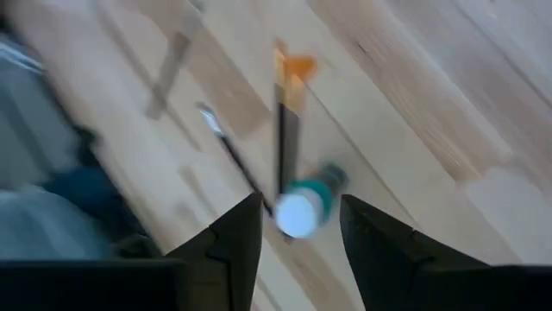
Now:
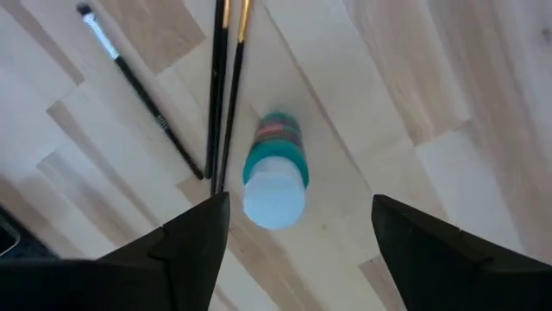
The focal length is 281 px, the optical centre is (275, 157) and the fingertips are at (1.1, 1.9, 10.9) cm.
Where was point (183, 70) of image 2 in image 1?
[260, 140]
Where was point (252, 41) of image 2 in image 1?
[306, 118]
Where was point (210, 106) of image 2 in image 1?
[278, 160]
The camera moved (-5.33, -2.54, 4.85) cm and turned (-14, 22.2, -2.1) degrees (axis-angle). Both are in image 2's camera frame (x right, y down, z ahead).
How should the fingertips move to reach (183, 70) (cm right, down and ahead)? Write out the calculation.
Match in image 1: (260, 140)
Lens distortion: small
Without the rotation = (260, 140) rotated by (14, -22.2, 2.1) degrees = (140, 59)
Shift in x = 140 - 183 = -43 px
Pixels from centre = 140 - 275 = -135 px
Depth = (focal length * move right - pixels from centre * move ahead) / shift = (281 * (-5.33) - (-135) * 4.85) / (-43) = (-1497.73 - (-654.75)) / (-43) = -842.98 / (-43) = 19.6 cm
Right of the camera = (x - centre x) * depth / focal length = (183 - 275) * 19.6 / 281 = -6.4 cm
Down from the camera = (y - centre y) * depth / focal length = (70 - 157) * 19.6 / 281 = -6.1 cm
Offset = (right, down, depth) - fingertips = (-6.4, -6.1, 19.6) - (1.1, 1.9, 10.9) = (-7.5, -8.0, 8.7) cm
Would closing now pinch that exact spot? no
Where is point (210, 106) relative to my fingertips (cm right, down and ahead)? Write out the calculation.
Match in image 1: (278, 160)
Lens distortion: small
Without the rotation = (278, 160) rotated by (14, -22.2, 2.1) degrees = (163, 85)
Shift in x = 163 - 210 = -47 px
Pixels from centre = 163 - 275 = -112 px
Depth = (focal length * move right - pixels from centre * move ahead) / shift = (281 * (-5.33) - (-112) * 4.85) / (-47) = (-1497.73 - (-543.2)) / (-47) = -954.53 / (-47) = 20.3 cm
Right of the camera = (x - centre x) * depth / focal length = (210 - 275) * 20.3 / 281 = -4.7 cm
Down from the camera = (y - centre y) * depth / focal length = (106 - 157) * 20.3 / 281 = -3.7 cm
Offset = (right, down, depth) - fingertips = (-4.7, -3.7, 20.3) - (1.1, 1.9, 10.9) = (-5.8, -5.6, 9.4) cm
Would closing now pinch that exact spot? no
